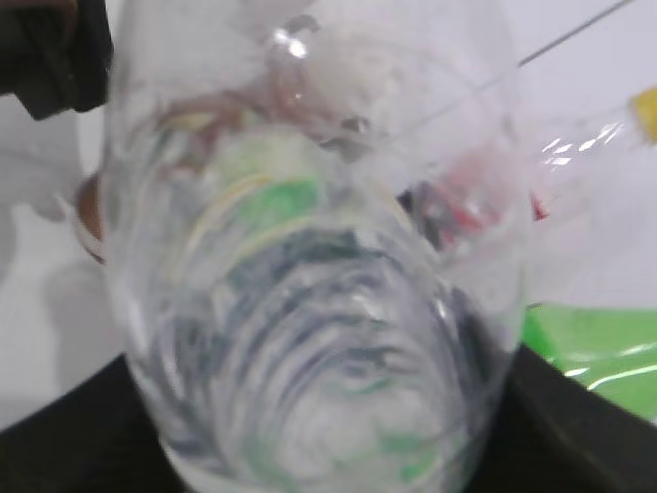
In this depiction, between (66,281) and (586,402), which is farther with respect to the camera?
(66,281)

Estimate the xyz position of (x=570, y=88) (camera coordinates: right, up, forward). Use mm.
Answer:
(172, 100, 364)

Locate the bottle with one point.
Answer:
(309,267)

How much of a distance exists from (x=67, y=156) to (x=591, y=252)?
0.32 metres

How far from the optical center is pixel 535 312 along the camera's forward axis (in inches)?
8.24

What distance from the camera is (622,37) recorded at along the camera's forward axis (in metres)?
0.37

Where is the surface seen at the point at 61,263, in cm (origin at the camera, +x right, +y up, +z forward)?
(-12.2, -1.6, 22.9)

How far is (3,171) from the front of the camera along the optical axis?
0.746ft

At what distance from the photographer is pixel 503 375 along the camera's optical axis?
0.08m

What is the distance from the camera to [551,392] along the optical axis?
0.08 meters

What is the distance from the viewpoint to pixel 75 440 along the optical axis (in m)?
0.07

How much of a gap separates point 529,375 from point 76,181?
0.779 feet

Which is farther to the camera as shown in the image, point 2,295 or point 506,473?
point 2,295

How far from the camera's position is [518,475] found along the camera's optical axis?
0.247ft

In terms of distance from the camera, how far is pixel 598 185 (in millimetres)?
347

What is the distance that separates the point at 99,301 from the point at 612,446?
0.730 feet

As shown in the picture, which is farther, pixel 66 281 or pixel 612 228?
pixel 612 228

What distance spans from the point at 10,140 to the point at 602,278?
35.2 cm
